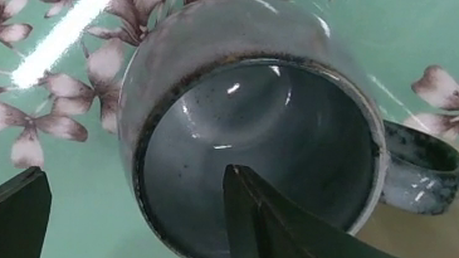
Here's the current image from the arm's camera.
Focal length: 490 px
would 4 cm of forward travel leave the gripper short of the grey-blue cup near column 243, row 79 Yes
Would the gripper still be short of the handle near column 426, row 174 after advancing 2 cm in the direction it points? No
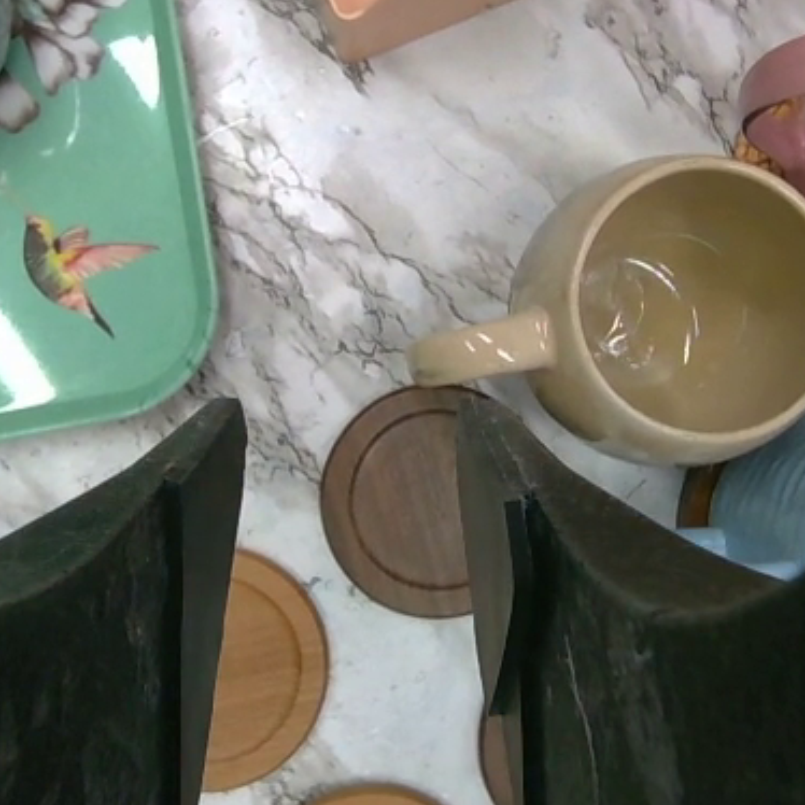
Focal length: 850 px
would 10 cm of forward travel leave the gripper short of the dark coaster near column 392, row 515 No
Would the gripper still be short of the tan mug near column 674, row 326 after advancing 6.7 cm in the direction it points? Yes
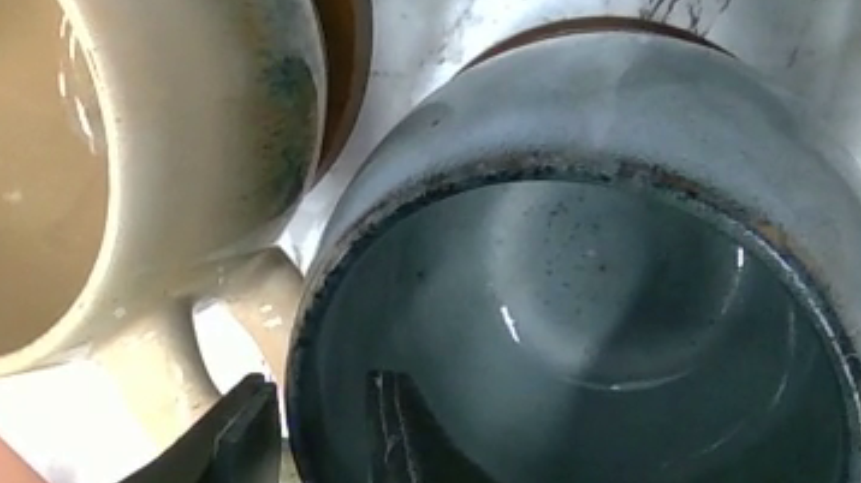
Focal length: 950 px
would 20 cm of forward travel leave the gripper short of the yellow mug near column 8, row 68 No
